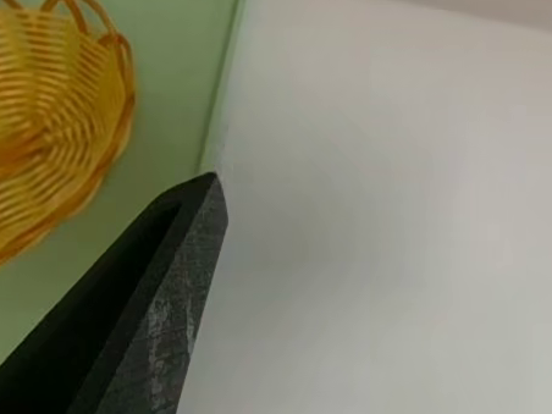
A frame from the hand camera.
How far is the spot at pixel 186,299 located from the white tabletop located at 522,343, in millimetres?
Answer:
281 millimetres
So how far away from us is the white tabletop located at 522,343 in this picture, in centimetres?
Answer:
35.5 centimetres
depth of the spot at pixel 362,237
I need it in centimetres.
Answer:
37.3 centimetres
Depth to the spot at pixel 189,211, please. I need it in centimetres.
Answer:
11.2 centimetres
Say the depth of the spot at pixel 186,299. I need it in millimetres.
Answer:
109 millimetres
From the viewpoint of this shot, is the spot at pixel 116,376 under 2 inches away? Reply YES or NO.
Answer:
NO
